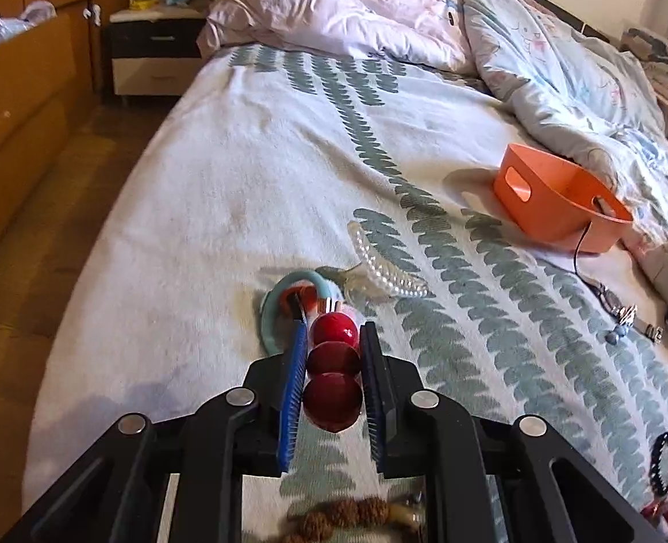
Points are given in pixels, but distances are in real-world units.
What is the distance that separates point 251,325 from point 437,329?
14.3cm

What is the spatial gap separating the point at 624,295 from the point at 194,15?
142.0cm

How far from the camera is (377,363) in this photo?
9.3cm

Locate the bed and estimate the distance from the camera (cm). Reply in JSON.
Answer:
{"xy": [240, 167], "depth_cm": 35.7}

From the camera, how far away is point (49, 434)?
6.44 inches

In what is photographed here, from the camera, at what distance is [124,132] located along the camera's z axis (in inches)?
43.45

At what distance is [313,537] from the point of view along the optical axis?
0.147 meters

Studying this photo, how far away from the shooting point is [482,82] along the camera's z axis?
2.630 feet

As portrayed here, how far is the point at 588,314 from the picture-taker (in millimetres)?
295

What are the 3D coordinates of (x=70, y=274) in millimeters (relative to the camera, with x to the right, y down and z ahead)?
(-641, 22, 697)

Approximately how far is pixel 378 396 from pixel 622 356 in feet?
1.094

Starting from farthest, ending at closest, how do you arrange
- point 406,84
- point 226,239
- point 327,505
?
1. point 406,84
2. point 226,239
3. point 327,505

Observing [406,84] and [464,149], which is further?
[406,84]

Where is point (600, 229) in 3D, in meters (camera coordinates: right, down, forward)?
(0.318, -0.042, 0.335)

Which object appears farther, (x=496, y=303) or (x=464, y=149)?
(x=464, y=149)

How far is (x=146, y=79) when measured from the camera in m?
1.122

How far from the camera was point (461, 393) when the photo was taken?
0.240 metres

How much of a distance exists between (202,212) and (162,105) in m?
1.283
